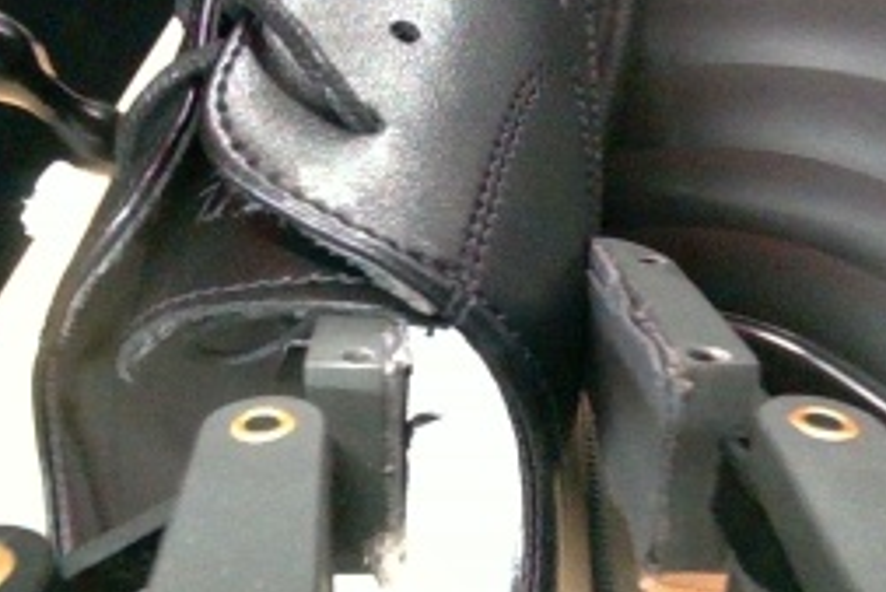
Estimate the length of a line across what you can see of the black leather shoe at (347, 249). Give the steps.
Actual size: about 6.2 cm
Endpoints: (88, 236), (581, 262)
Apparent size = sqrt((581 - 88)^2 + (262 - 236)^2) = 494 px
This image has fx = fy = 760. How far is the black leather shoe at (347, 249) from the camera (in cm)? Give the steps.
Distance from the camera = focal length * actual size / apparent size = 760 * 6.2 / 494 = 9.5 cm
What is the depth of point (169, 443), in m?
0.096
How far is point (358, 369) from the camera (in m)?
0.074
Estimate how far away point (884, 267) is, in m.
0.158
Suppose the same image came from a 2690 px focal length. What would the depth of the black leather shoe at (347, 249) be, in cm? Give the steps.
Distance from the camera = focal length * actual size / apparent size = 2690 * 6.2 / 494 = 33.8 cm
